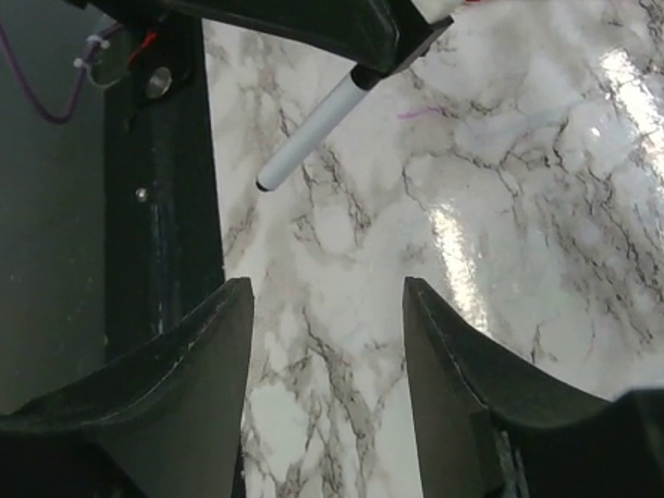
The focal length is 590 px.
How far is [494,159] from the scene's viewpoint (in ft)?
1.074

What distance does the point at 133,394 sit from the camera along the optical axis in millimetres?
82

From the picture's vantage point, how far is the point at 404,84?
0.374 m

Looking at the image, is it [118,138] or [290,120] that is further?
[118,138]

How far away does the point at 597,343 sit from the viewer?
0.277m

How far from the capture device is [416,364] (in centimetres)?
12.5

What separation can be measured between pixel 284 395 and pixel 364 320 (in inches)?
2.73

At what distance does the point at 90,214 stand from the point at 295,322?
0.826ft

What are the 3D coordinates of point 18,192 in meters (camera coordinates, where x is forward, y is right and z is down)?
(0.599, -0.318, -0.058)

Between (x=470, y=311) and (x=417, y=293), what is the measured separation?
0.632 feet

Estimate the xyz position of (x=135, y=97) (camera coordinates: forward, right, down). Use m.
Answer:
(0.528, -0.178, -0.137)

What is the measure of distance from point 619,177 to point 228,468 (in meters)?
0.249

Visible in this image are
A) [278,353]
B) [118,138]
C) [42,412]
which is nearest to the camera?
[42,412]

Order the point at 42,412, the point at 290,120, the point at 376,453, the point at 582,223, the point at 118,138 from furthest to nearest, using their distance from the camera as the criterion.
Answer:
1. the point at 118,138
2. the point at 290,120
3. the point at 376,453
4. the point at 582,223
5. the point at 42,412

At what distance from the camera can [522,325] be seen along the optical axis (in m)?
0.298

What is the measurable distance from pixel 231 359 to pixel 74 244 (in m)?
0.449

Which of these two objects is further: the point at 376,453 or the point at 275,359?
the point at 275,359

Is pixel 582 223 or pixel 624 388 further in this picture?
pixel 582 223

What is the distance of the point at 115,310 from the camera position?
47.0cm

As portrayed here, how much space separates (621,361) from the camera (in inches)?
10.60

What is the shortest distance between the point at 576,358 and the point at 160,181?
34.2cm

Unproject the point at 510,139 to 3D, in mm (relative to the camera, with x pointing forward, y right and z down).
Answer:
(325, 101, -62)

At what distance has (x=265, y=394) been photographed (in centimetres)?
37.5
